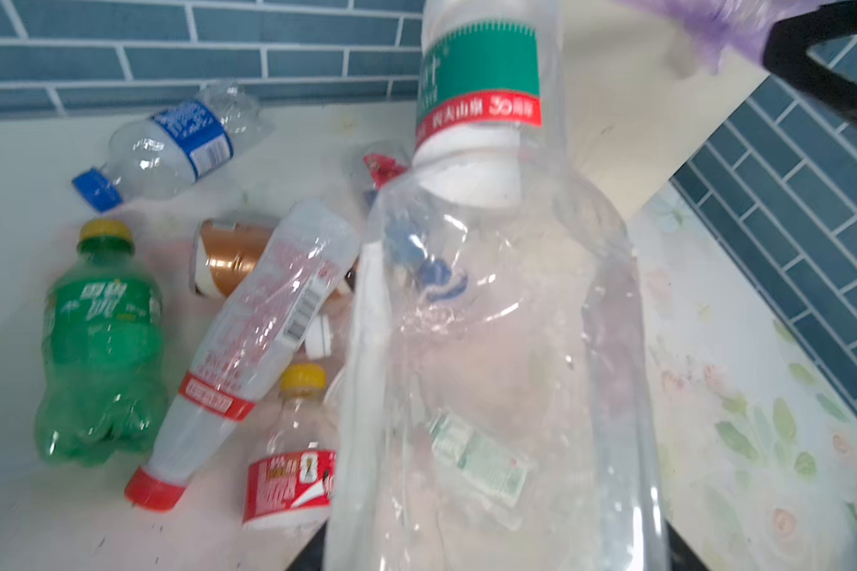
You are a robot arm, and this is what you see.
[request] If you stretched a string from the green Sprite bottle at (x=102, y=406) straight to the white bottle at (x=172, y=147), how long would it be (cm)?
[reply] I get 20.9 cm.
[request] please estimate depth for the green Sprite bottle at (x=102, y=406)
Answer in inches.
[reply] Around 10.2 in.
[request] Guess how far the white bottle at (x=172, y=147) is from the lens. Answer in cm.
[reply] Somewhere near 37.0 cm.
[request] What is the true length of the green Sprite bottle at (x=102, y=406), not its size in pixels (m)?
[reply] 0.160 m.
